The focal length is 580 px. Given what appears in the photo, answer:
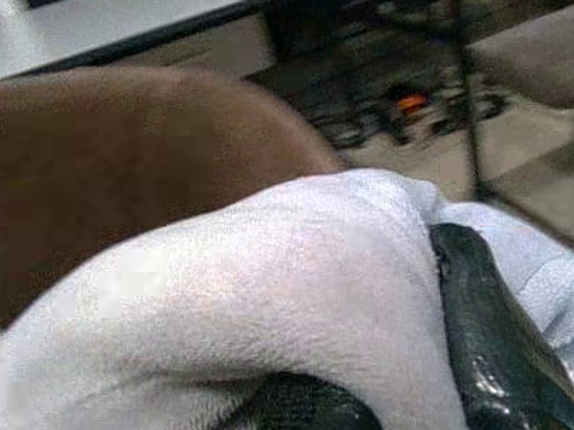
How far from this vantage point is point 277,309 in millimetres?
61

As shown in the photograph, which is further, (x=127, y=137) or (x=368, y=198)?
(x=127, y=137)

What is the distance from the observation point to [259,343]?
6.1cm

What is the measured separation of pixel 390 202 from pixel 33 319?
0.048 metres

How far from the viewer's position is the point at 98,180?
2.321 ft

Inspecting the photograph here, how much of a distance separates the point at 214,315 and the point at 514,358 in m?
0.033

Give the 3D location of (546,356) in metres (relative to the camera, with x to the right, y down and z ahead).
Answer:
(0.030, 0.016, 0.065)

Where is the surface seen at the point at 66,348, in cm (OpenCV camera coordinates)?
(-2.5, 1.5, 7.0)

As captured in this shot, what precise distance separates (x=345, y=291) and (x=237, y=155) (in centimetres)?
56.6

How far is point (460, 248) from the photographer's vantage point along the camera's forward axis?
8.6 centimetres

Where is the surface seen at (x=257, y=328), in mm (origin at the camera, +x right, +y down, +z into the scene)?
(-3, 12, 61)

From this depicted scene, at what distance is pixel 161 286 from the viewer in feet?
0.216

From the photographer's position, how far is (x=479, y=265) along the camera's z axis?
0.261 feet

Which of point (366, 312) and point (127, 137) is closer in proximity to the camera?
point (366, 312)

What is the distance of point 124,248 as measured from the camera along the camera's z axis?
2.88 inches

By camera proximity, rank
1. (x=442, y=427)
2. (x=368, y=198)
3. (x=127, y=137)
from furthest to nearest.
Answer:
1. (x=127, y=137)
2. (x=368, y=198)
3. (x=442, y=427)

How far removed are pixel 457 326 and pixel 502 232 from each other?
1.64 inches

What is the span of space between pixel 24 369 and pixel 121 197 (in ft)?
2.125

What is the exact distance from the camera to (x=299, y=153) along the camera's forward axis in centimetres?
60.4

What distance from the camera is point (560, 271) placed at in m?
0.102

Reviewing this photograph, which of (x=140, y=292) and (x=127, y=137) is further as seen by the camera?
(x=127, y=137)

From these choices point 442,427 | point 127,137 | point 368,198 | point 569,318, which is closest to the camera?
point 442,427
